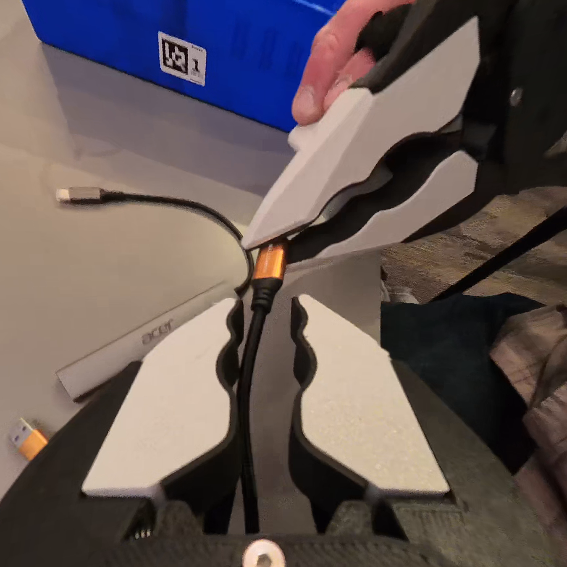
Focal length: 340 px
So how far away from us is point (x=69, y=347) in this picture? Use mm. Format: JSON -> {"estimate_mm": 200}
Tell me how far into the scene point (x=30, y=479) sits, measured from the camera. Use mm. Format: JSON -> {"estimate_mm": 57}
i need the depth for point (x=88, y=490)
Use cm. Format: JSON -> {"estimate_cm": 5.6}
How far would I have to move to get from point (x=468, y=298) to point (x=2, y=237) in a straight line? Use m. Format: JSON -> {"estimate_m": 0.436}
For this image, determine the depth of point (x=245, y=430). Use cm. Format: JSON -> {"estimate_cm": 10.7}
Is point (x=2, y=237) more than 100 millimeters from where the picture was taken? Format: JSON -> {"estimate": true}
